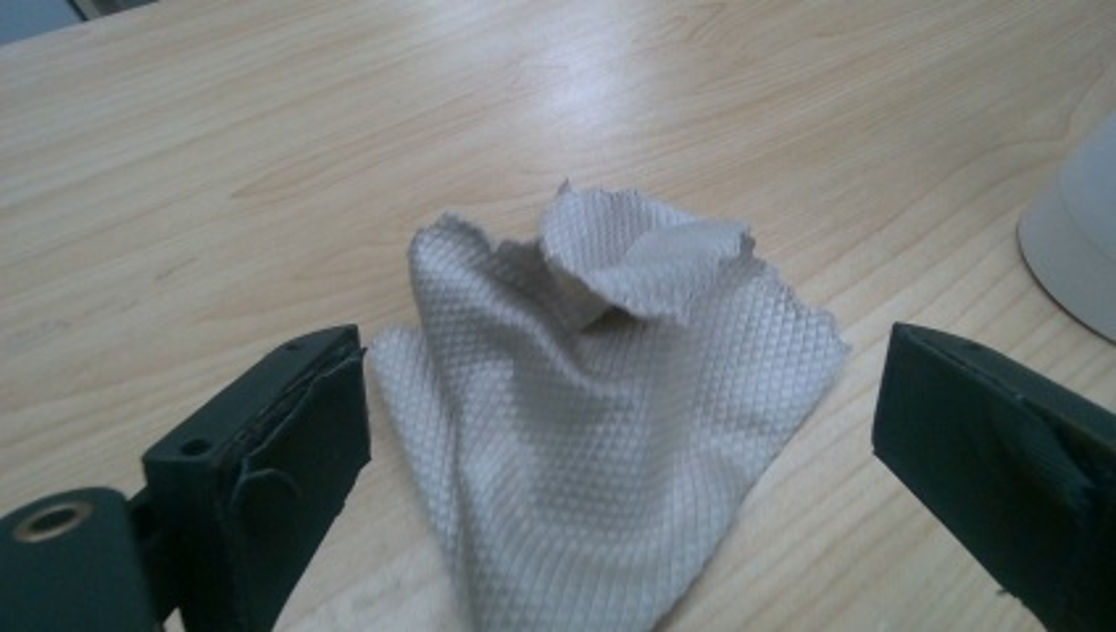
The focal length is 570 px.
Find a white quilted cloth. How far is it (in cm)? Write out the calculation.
Pixel: (564, 454)
Opposite edges: (415, 288), (734, 512)
Span in pixels = √((734 - 415)² + (512 - 288)²) = 390 px
Physical span ≈ 10.7 cm
Depth = focal length × physical span / span in pixels = 570 × 10.7 / 390 = 15.6 cm
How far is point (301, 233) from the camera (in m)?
0.21
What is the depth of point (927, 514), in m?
0.15
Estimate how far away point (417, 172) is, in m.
0.23
